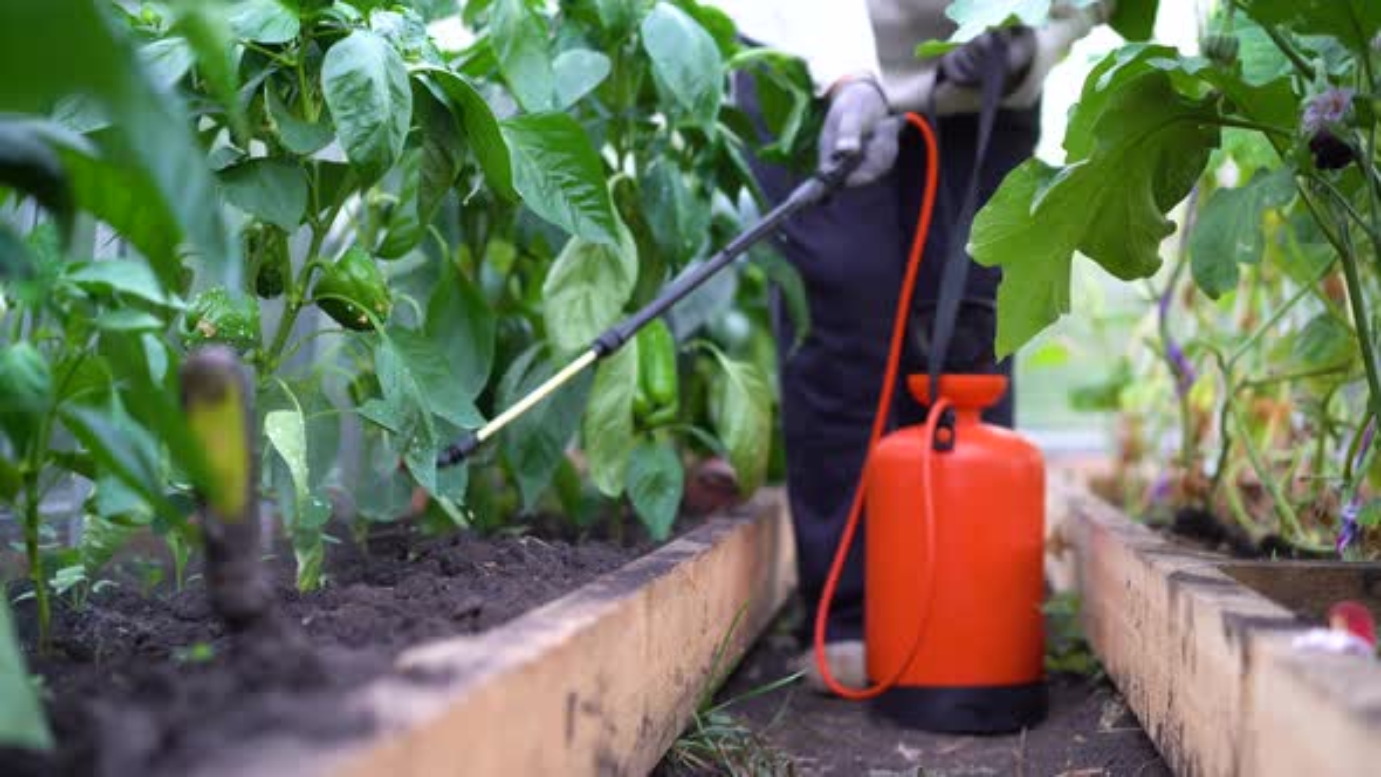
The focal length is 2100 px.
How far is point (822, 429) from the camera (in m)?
2.677
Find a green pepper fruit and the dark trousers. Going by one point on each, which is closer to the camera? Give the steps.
Green pepper fruit: at (656, 375), depth ≈ 237.7 cm
Dark trousers: at (862, 326), depth ≈ 264.1 cm
Comparison: 237.7 < 264.1
Closer: green pepper fruit
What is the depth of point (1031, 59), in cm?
243.1
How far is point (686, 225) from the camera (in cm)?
235.1
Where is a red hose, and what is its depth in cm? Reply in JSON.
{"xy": [871, 445], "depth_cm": 243.9}
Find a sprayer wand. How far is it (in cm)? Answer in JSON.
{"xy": [661, 300], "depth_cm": 222.1}
